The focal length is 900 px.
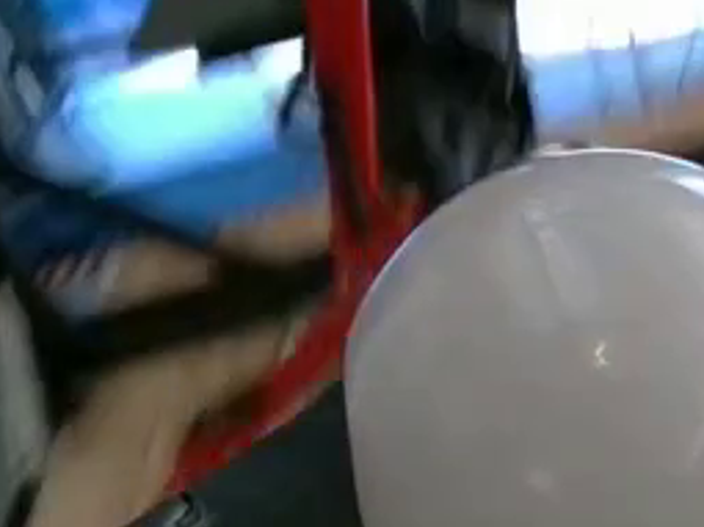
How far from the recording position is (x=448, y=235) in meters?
0.09

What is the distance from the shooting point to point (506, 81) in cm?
55.9

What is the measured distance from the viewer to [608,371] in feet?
0.26

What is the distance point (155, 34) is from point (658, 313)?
1.08 m

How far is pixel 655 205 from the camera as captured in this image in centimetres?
8.4

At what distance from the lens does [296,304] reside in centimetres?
82.3

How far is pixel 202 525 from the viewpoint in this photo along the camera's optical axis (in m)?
0.07

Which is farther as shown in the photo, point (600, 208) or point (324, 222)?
point (324, 222)

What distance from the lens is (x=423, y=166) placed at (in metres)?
0.50

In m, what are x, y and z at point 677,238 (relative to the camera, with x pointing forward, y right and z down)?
(0.081, 0.031, -0.002)

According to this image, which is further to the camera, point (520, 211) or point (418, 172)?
point (418, 172)

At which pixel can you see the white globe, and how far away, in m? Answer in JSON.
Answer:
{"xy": [605, 404], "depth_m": 0.078}

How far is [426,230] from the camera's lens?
0.09 meters

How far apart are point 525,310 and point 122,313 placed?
833 millimetres

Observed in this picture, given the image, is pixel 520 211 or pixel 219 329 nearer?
pixel 520 211

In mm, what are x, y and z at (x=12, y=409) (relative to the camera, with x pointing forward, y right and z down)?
(774, -261, 116)

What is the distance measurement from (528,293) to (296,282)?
0.73m
